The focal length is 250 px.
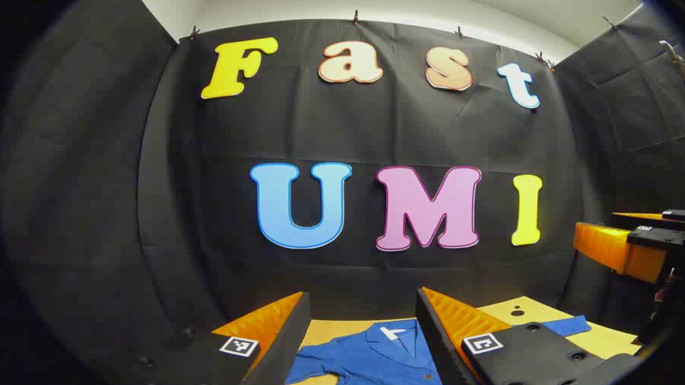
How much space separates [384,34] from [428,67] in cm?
25.1

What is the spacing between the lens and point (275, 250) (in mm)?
794

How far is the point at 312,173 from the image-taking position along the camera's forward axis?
2.568ft

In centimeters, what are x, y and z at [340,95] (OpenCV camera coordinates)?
(-1.1, -38.4, 78.8)

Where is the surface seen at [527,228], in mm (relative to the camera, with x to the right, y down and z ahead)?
(700, 160, 731)

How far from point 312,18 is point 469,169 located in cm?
98.5

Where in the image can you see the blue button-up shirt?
(378, 380)

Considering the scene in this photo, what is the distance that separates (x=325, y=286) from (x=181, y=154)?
772mm

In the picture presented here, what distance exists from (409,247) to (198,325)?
925mm

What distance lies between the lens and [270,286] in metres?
0.800

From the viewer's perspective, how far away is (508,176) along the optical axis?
74.2 centimetres

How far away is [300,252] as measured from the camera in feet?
2.593

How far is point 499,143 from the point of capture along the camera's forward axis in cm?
74.7

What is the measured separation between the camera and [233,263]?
2.634 ft

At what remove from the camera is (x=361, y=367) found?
47.2cm
